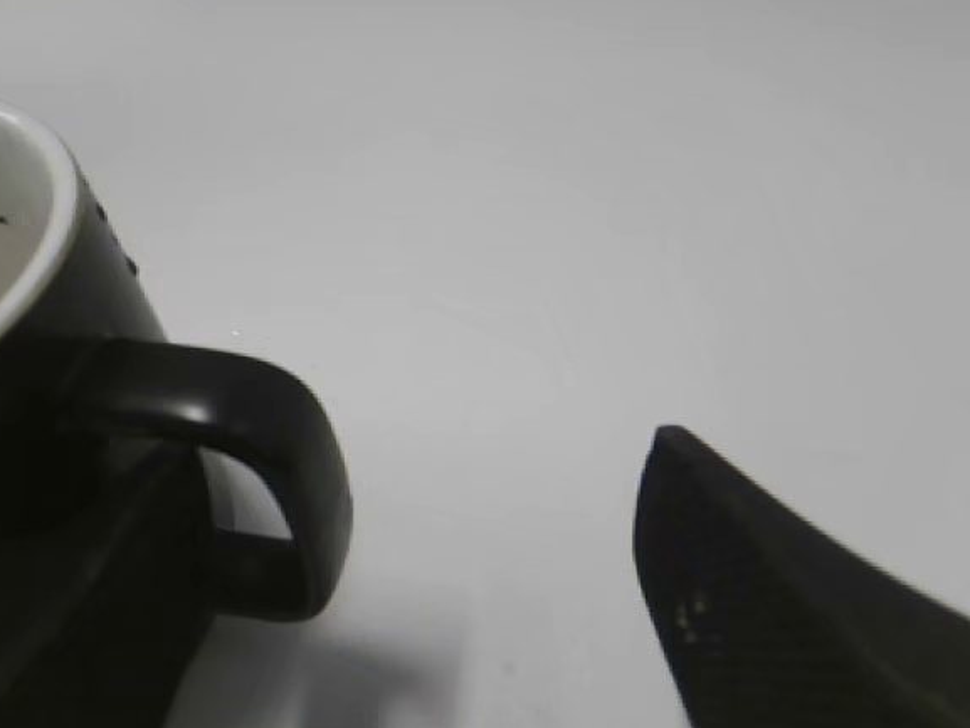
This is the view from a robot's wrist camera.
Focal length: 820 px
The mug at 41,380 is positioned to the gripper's left.
